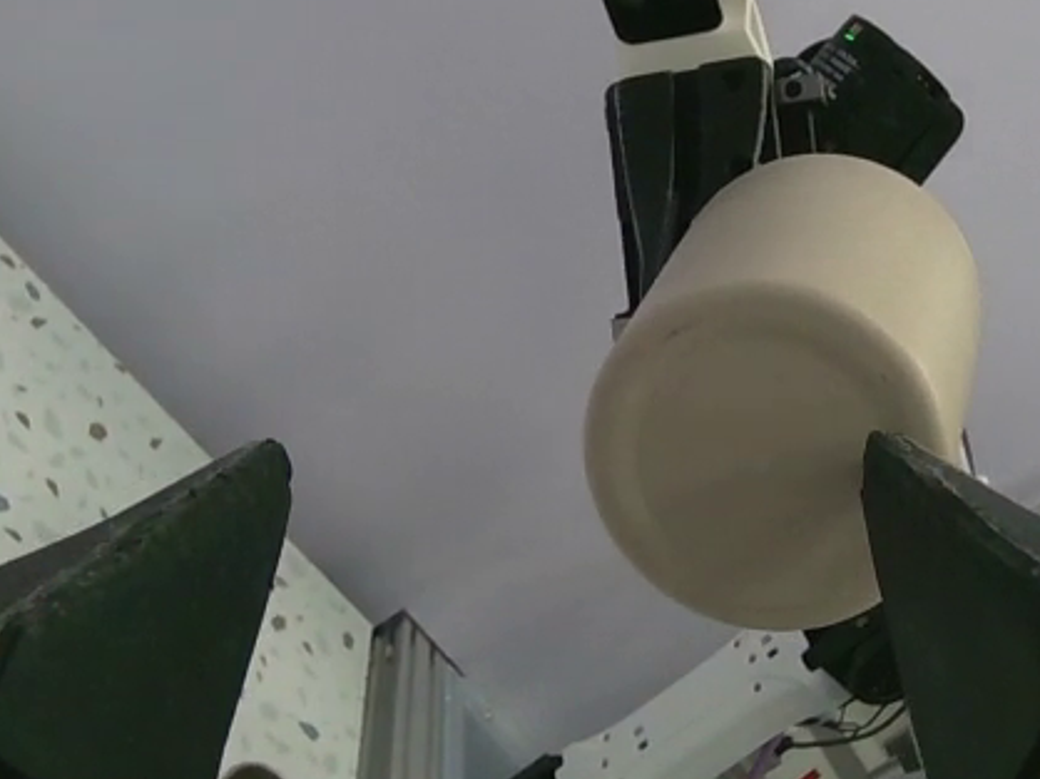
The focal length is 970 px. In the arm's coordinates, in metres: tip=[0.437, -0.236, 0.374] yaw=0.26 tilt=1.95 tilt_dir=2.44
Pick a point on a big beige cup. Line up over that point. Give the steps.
Big beige cup: at (804, 322)
Spot straight below the gripper: (577, 446)
Gap right in the picture ≈ 0.005 m
Gap up in the picture ≈ 0.003 m
Picture right, in the arm's axes = (cos(yaw), sin(yaw)) = (cos(0.26), sin(0.26)) = (0.966, 0.257)
Picture up, in the arm's axes = (-sin(yaw), cos(yaw)) = (-0.257, 0.966)
Move = gap right · picture right + gap up · picture up = 0.005 · (0.966, 0.257) + 0.003 · (-0.257, 0.966) = (0.004, 0.004) m
Target = tip + move = (0.437, -0.236) + (0.004, 0.004) = (0.441, -0.232) m
Length of the move = √(0.004² + 0.004²) = 0.006 m
Lined up before the move (within 0.02 m)? 0.006 < 0.02, so yes
